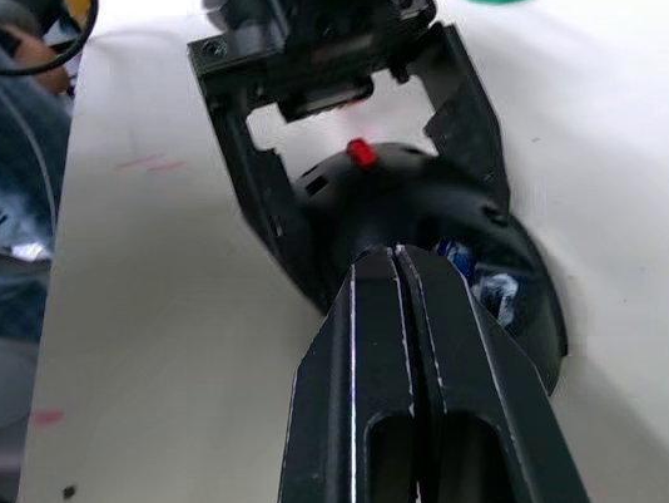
Given the point at [390, 346] and the point at [653, 407], return the one farther from the camera.
point at [653, 407]
Given the point at [107, 121] and the point at [518, 264], return the one farther from the camera.
point at [107, 121]
Given the point at [509, 320] and the point at [307, 227], return the one farther from the camera.
point at [307, 227]
Looking at this photo, what's the depth of the point at [550, 304]? Give it in cm. Number only.
13
Give the 3D distance separating the point at [518, 264] and the point at [653, 407]. Give it in cm. Number only.
5
